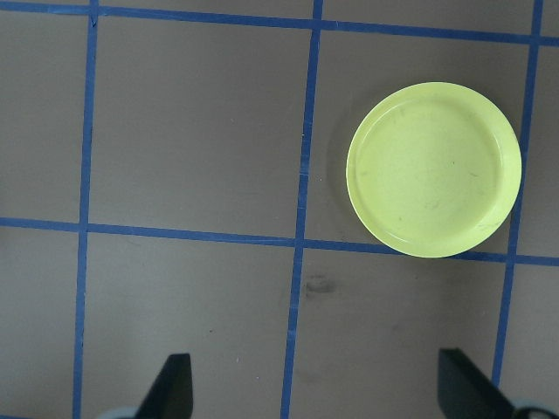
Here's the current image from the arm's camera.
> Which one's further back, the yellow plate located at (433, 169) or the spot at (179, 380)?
yellow plate located at (433, 169)
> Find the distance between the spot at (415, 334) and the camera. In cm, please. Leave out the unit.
46.1
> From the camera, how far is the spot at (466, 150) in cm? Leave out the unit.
43.9
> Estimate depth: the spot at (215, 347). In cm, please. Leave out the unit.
46.5
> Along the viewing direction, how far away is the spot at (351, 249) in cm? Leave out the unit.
45.4
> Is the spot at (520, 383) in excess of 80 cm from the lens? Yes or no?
no
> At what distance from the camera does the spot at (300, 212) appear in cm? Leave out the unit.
45.1
